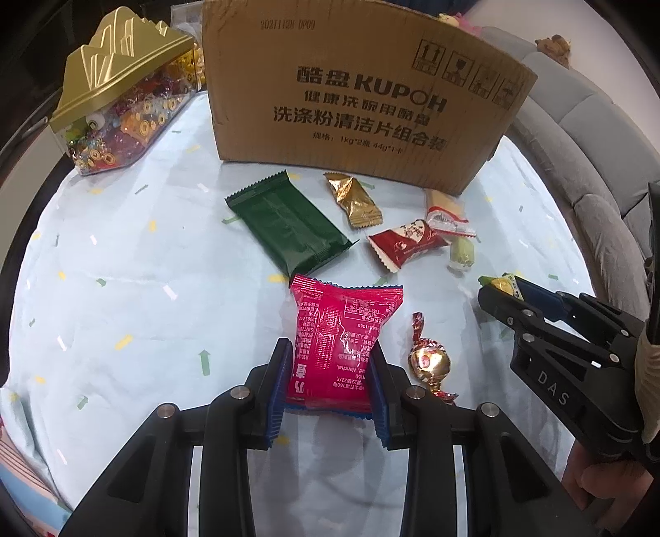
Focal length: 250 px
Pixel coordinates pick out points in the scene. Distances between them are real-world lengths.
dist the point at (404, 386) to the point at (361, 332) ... 3 cm
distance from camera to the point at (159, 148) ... 21 cm
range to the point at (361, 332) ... 11 cm
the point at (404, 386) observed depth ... 8 cm
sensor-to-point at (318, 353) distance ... 10 cm
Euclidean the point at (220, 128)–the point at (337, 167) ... 11 cm
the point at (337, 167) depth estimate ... 20 cm
